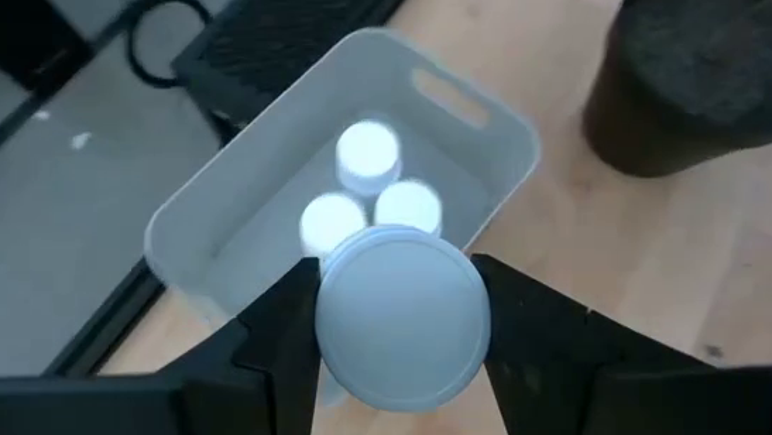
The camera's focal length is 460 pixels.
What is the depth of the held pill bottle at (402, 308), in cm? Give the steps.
True span ≈ 3.6 cm
Endpoints: (402, 226), (402, 411)
Span in the image = 411 - 226 = 185 px
Depth = focal length · true span / span in the image = 460 · 3.6 / 185 = 9.0 cm
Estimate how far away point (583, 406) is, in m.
0.06
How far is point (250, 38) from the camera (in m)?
0.74
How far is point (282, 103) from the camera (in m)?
0.27
